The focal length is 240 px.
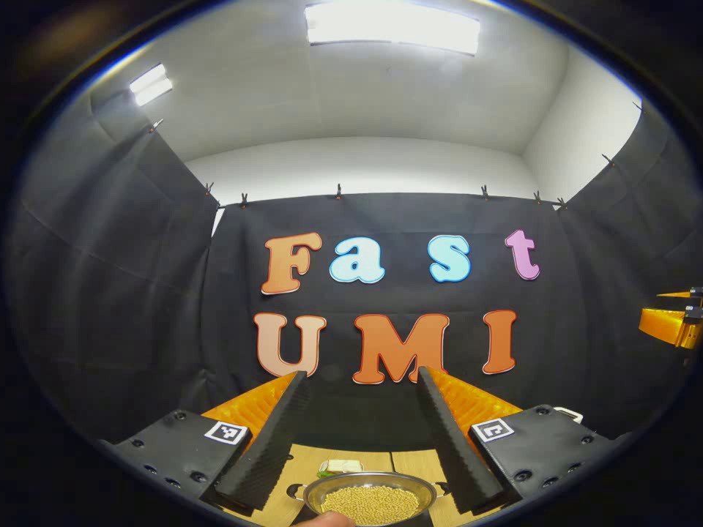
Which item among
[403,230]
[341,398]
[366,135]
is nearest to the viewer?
[341,398]

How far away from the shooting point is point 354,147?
2.118 meters

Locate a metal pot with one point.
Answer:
[371,501]

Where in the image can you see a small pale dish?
[340, 466]

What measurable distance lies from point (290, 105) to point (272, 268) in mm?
1933

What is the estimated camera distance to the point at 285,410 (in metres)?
0.095

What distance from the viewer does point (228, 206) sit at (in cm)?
121.8

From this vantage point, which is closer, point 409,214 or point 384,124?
point 409,214

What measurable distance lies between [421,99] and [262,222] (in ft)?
6.530

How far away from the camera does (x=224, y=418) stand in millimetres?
75

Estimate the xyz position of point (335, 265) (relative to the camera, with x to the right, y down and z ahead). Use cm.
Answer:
(-6.5, 0.9, 96.5)

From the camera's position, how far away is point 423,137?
2.193 meters

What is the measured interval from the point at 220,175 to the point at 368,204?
196.0 centimetres

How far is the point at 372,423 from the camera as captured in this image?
68.9 cm

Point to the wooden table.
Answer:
(411,462)

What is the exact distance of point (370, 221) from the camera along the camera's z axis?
40.66 inches

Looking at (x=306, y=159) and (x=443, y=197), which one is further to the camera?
(x=306, y=159)

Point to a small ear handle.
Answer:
[293,490]

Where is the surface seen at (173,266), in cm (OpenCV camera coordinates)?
(-80.1, 1.5, 83.4)

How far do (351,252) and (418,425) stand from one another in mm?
847

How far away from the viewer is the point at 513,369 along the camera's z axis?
0.627 m
